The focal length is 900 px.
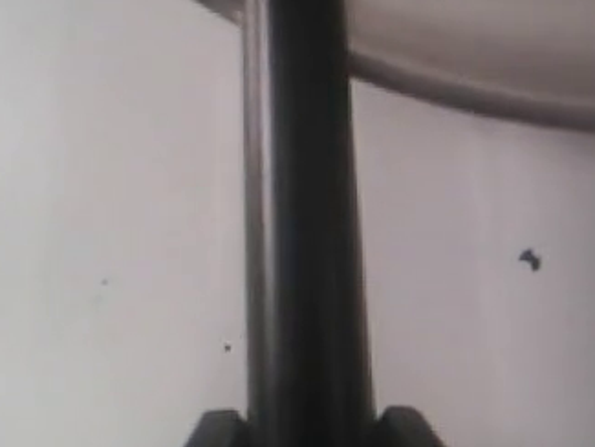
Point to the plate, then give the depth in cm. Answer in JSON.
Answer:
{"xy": [594, 88], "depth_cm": 13.0}

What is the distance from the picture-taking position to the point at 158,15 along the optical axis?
0.146 m

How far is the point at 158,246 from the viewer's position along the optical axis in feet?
0.479

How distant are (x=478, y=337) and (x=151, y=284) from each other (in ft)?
0.173

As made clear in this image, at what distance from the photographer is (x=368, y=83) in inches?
5.47

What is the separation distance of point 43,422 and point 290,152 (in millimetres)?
72

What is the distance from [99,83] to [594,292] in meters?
0.084

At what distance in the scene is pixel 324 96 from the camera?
0.111 m

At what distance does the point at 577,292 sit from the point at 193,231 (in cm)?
6.0

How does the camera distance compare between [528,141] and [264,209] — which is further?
[528,141]

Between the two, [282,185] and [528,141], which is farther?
[528,141]

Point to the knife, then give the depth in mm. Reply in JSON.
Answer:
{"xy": [301, 215], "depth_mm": 106}

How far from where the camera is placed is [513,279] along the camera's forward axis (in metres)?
0.137

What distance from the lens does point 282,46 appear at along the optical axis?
0.370ft

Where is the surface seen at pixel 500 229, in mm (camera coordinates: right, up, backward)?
(31, -1, -138)

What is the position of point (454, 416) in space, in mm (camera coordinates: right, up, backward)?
(24, -30, -139)

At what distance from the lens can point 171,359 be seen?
14.6 cm

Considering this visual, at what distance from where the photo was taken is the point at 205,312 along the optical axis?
5.71 inches

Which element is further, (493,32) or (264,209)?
(493,32)
